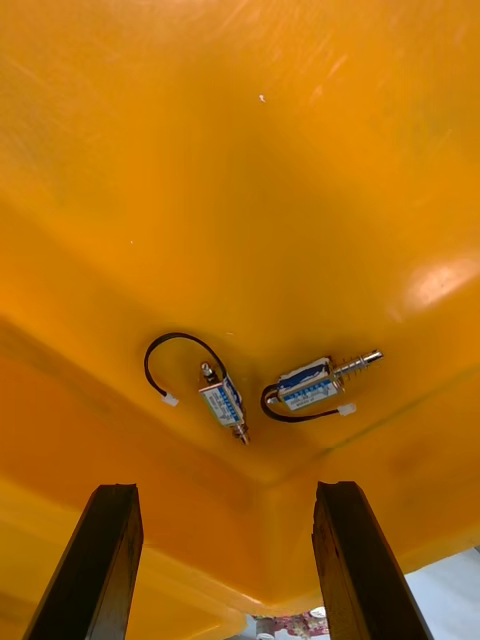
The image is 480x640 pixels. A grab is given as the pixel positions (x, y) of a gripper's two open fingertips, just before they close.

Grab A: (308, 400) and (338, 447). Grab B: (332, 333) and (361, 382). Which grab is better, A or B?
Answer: B

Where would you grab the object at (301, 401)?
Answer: [[302, 330], [335, 407]]

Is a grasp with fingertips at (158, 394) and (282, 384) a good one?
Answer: No

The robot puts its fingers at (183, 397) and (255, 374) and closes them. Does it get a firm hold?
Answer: Yes

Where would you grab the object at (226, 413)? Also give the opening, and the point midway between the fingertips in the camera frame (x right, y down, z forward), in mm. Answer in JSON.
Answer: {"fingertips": [[187, 400], [254, 375]], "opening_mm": 39, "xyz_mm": [-5, 41, 204]}

